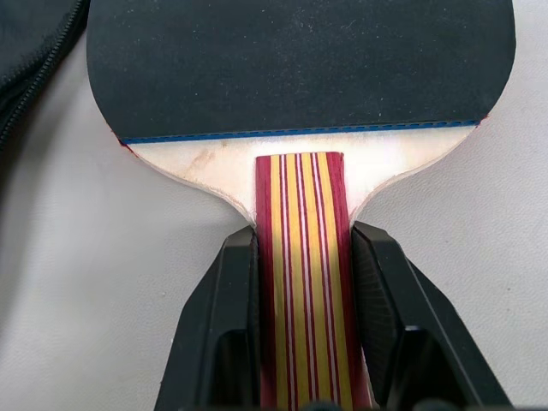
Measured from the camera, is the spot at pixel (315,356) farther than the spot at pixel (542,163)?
No.
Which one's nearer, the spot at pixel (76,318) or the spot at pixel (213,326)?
I'd say the spot at pixel (213,326).
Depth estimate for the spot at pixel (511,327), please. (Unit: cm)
That's 9.9 cm.
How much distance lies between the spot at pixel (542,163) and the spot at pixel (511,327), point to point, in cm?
Approximately 6.0 cm.
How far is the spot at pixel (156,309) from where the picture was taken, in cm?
10.5 cm or so.
